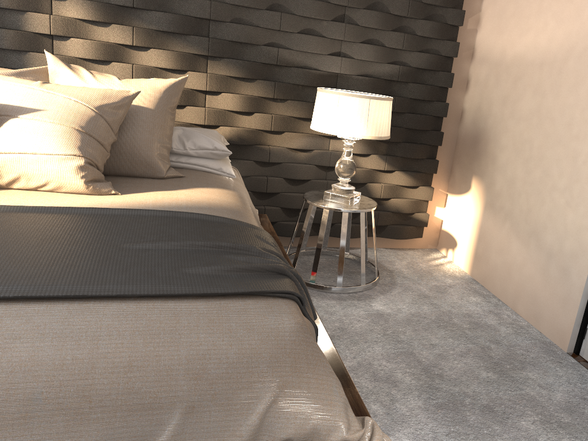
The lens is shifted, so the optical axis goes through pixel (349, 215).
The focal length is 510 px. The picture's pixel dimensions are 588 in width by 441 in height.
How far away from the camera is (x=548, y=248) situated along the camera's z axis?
2.70 metres

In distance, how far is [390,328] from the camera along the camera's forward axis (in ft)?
8.35

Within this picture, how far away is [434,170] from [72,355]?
284 centimetres

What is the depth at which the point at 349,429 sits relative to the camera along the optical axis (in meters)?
1.25

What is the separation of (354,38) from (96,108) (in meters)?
1.67

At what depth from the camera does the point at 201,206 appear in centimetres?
205

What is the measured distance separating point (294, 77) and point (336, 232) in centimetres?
107

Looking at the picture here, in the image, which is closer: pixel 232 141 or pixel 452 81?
pixel 232 141

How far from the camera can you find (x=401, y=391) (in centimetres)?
204

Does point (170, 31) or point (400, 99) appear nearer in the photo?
point (170, 31)

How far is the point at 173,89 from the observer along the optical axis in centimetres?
245

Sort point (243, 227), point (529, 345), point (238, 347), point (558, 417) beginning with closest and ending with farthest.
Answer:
point (238, 347)
point (243, 227)
point (558, 417)
point (529, 345)

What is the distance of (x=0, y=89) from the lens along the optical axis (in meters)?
1.95

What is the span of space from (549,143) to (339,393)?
2001 mm

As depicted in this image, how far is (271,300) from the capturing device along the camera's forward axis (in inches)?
55.3

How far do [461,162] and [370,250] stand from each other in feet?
2.96

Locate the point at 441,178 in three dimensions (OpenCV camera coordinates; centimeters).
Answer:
(68, -27, 372)

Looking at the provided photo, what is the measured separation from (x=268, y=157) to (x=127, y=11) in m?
1.11

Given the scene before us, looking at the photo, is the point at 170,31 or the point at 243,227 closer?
the point at 243,227

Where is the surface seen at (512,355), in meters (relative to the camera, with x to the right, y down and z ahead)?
(0.79, 0.68, 2.44)

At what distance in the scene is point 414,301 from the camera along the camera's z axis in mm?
2904

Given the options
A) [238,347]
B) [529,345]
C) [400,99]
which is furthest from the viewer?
[400,99]

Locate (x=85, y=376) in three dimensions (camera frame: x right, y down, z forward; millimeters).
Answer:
(-561, 342, 1071)
